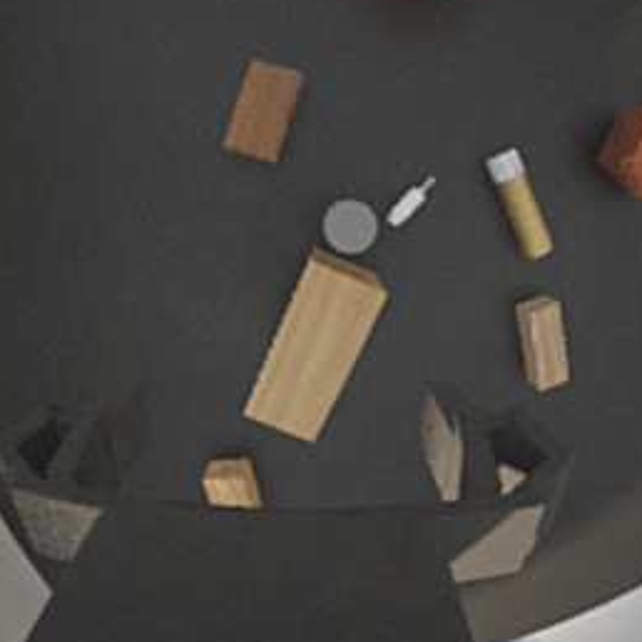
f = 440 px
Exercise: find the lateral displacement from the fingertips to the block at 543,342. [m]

right: 0.167 m

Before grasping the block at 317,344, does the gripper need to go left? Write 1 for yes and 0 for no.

0

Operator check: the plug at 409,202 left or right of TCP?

right

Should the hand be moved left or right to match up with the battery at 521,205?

right

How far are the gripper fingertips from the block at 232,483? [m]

0.193 m

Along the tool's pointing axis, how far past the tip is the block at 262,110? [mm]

141 mm

